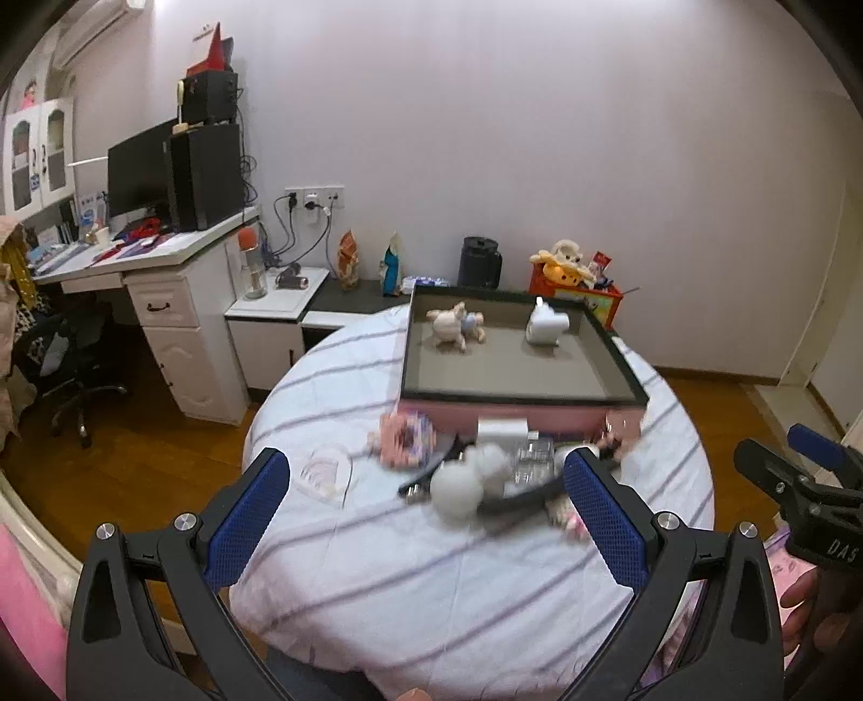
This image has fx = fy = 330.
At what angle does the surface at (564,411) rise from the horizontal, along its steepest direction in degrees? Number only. 84
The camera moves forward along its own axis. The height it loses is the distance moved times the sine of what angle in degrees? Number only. 36
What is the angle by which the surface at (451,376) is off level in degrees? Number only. 1
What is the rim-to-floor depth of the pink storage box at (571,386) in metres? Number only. 0.05
